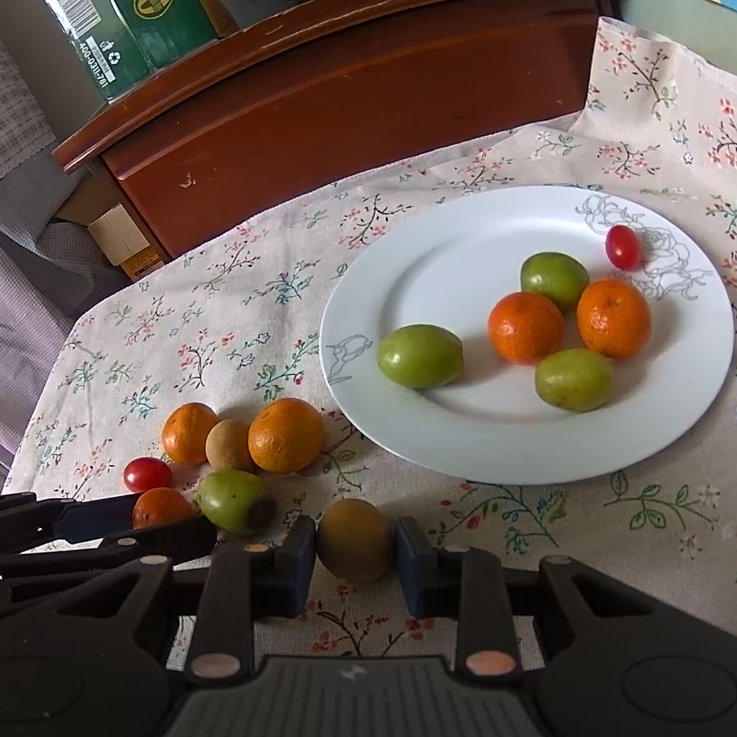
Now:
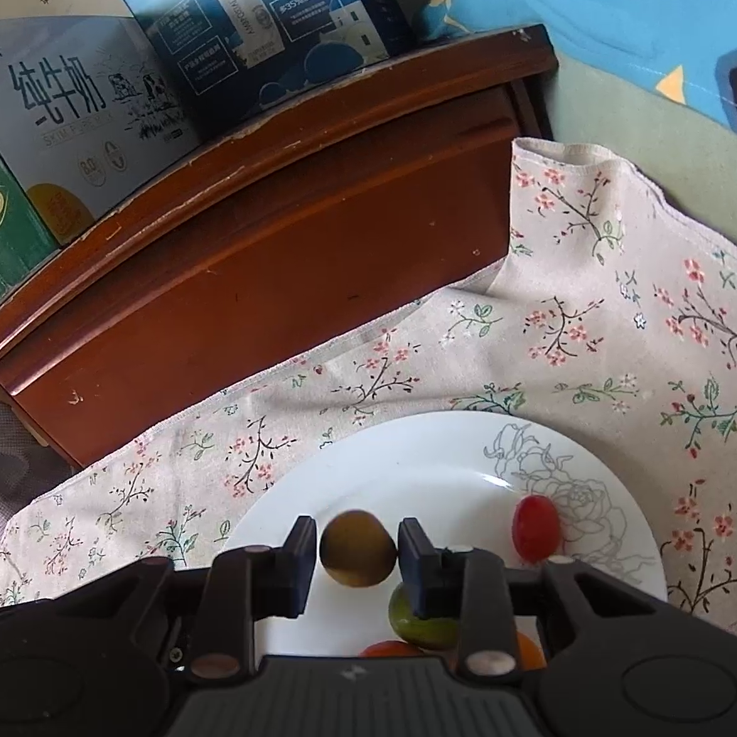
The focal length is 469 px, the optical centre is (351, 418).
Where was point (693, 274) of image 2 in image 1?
[726, 109]
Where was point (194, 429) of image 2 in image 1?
[303, 211]
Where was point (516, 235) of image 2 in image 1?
[593, 91]
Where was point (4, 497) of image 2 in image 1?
[65, 314]
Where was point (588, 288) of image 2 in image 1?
[647, 138]
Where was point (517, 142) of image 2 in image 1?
[603, 19]
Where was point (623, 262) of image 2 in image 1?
[675, 114]
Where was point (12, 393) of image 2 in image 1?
[119, 178]
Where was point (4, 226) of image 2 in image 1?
[165, 17]
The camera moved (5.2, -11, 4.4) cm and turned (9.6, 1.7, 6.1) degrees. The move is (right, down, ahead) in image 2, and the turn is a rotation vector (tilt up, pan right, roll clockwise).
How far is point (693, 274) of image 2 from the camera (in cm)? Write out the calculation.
Match in image 1: (726, 109)
Lens distortion: too large to triangulate
Estimated depth ≈ 14.6 cm
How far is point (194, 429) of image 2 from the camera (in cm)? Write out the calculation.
Match in image 1: (303, 211)
Lens distortion: too large to triangulate
Estimated depth ≈ 33.3 cm
